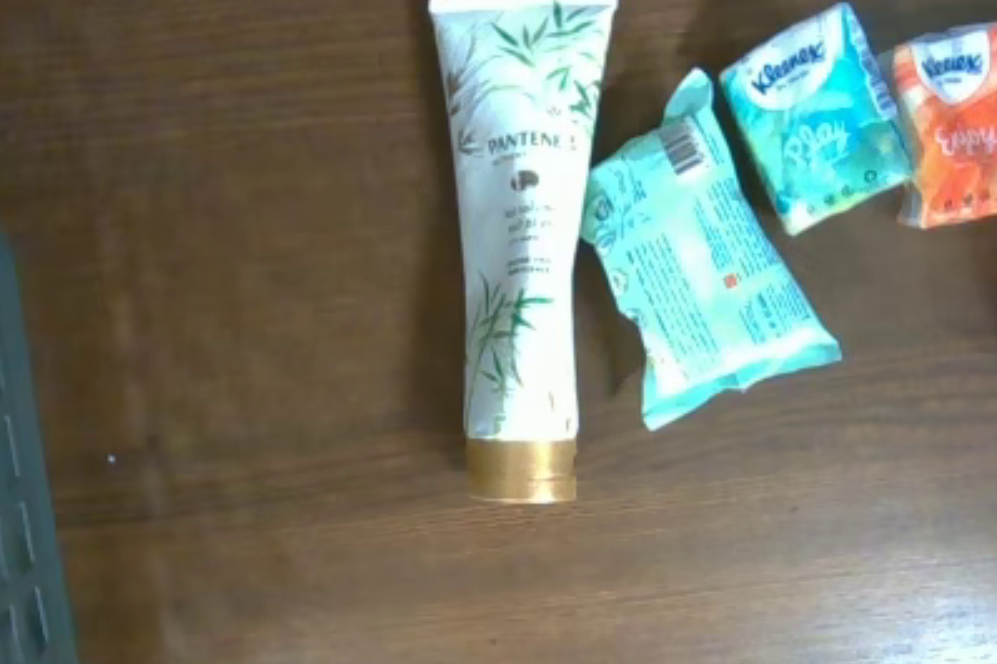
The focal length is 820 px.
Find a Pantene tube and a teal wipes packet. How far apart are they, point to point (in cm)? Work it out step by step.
Pantene tube: pixel (522, 41), depth ≈ 32.8 cm
Teal wipes packet: pixel (710, 296), depth ≈ 32.8 cm
Difference in the image plane ≈ 12.9 cm
Depth difference = 32.8 - 32.8 = 0.0 cm
Distance = √(difference in the image plane² + depth difference²) = √(12.9² + 0.0²) = 12.9 cm
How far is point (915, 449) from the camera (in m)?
0.378
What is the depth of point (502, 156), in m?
0.323
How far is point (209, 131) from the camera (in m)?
0.356
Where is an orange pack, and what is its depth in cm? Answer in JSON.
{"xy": [955, 68], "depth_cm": 32.7}
